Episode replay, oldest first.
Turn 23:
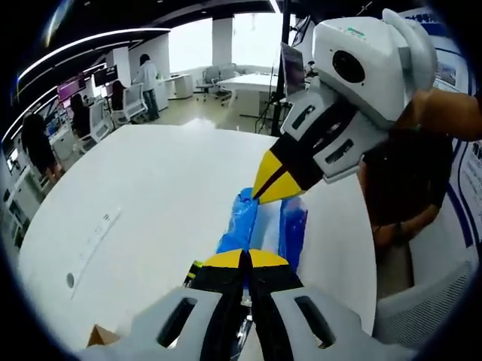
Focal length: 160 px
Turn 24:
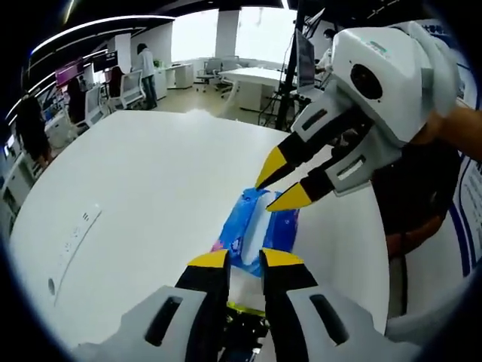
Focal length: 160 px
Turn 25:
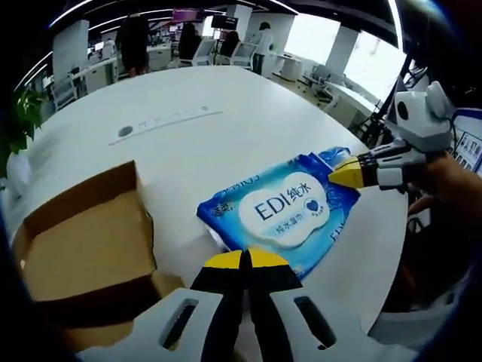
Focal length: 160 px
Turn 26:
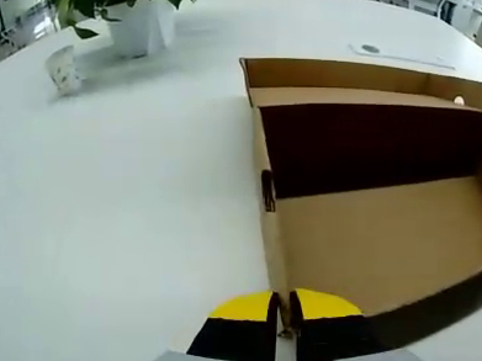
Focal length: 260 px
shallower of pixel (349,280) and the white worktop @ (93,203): pixel (349,280)
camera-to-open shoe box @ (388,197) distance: 9 inches
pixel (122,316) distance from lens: 7 inches
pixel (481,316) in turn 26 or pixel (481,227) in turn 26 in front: pixel (481,316) in turn 26
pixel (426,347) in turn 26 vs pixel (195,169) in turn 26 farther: pixel (195,169) in turn 26
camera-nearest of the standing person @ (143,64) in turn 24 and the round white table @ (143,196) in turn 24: the round white table
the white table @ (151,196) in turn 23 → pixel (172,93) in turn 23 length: 188 inches
